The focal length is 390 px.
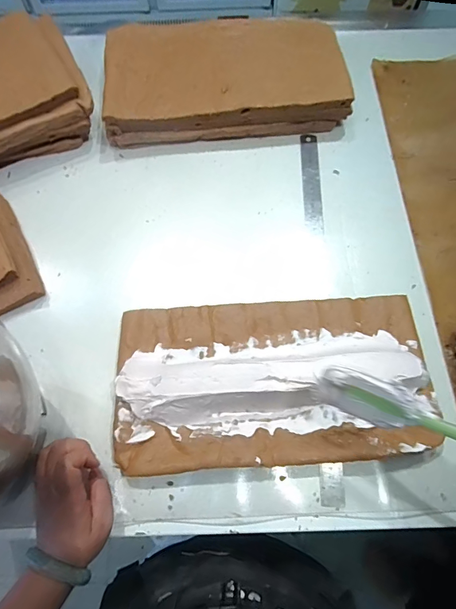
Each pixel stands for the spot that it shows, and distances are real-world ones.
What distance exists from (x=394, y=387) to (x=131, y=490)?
12.21 inches

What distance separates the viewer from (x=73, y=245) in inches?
22.18

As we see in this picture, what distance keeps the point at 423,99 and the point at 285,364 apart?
0.535m

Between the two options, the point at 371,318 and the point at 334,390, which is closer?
the point at 334,390

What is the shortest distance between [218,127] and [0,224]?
0.350 m

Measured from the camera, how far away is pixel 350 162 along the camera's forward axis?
614 millimetres

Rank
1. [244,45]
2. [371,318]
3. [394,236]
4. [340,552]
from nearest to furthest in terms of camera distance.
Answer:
1. [371,318]
2. [394,236]
3. [244,45]
4. [340,552]

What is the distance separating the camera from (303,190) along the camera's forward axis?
0.595 meters

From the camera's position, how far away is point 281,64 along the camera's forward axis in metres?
0.606

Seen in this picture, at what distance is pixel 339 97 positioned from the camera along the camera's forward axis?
58.6 cm

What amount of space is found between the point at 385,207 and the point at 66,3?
7.297 feet

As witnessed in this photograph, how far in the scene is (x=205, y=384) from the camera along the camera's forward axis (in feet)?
1.434

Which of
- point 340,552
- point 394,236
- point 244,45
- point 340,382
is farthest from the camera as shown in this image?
point 340,552

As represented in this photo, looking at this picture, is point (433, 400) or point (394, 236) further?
point (394, 236)

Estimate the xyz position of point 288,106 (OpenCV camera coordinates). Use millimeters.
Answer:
(90, -296, 583)

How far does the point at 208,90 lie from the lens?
1.959 ft

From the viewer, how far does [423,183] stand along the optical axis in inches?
23.36

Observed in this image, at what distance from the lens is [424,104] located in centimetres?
65.5

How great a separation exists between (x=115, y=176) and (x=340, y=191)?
0.347 meters

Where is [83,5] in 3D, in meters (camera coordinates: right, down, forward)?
(-0.739, -1.525, 1.991)

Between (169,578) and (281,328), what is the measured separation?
30.1 centimetres

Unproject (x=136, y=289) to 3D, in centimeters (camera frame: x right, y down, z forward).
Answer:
(-13.3, -2.2, 56.7)
